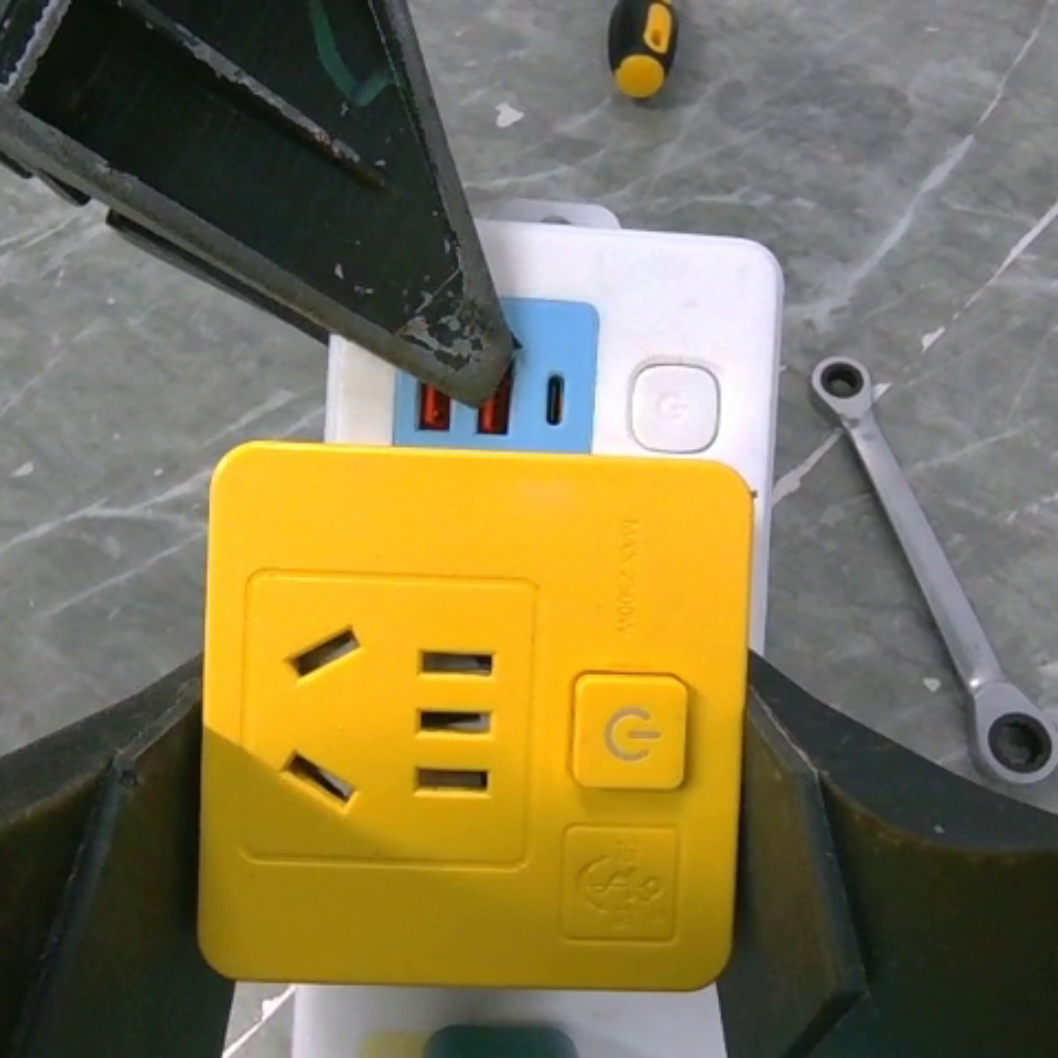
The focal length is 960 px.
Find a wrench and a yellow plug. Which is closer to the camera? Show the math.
Wrench: pixel (1012, 732), depth ~ 26.2 cm
Yellow plug: pixel (479, 616), depth ~ 10.1 cm
Comparison: 10.1 < 26.2
Answer: yellow plug
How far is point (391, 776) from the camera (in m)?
0.10
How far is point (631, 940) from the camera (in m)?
0.10
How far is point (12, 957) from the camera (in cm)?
7.0
